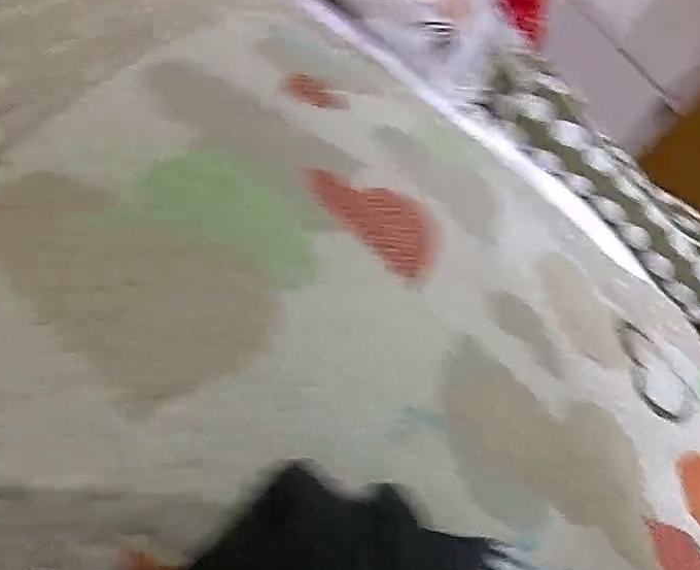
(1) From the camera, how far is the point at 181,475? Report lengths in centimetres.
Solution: 18.2 cm
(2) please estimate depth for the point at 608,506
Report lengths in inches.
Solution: 13.2 in
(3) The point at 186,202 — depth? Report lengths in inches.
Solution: 11.1 in
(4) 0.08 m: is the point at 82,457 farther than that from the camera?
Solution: yep
